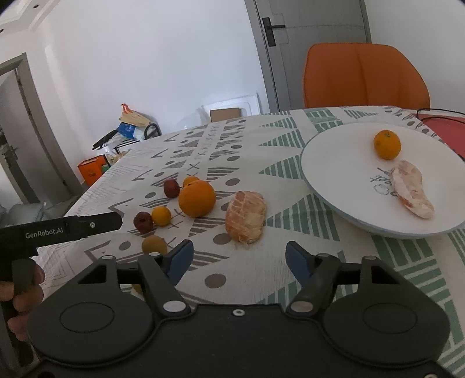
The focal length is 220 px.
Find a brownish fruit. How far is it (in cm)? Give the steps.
Position in the image: (170, 187)
Endpoints: (171, 179), (171, 197)
Apparent span = 197 - 179 = 18 px
Actual span ≈ 2.4 cm
Distance from the camera = focal length × actual span / apparent span = 220 × 2.4 / 18 = 29.3 cm
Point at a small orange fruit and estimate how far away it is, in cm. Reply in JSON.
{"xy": [386, 142], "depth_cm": 21.7}
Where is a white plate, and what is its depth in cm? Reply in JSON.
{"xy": [343, 168], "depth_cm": 23.1}
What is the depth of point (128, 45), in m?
1.354
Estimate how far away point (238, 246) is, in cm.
19.4
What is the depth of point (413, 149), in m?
0.208
